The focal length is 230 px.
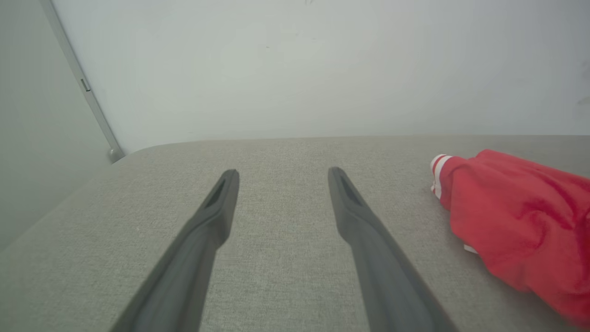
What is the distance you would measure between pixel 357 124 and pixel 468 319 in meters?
0.54

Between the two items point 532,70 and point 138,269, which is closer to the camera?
point 138,269

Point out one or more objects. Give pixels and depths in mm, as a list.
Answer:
- garment [516,222]: 181 mm

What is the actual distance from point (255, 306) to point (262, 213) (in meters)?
0.10

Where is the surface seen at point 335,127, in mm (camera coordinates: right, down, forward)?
(122, -90, 663)

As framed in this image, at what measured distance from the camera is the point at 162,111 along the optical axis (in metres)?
0.68

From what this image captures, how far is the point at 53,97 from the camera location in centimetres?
54.5

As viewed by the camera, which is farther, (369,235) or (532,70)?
(532,70)

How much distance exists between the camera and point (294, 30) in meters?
0.55

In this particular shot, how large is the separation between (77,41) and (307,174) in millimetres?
751

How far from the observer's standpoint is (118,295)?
0.20m

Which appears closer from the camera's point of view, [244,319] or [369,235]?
[369,235]

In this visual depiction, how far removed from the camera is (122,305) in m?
0.19

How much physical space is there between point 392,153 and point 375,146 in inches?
1.49

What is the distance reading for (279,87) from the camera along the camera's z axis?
617mm

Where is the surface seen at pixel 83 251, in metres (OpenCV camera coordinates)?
(-0.239, 0.106, 0.241)

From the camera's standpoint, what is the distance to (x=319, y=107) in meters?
0.64

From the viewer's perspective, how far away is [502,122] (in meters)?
0.62
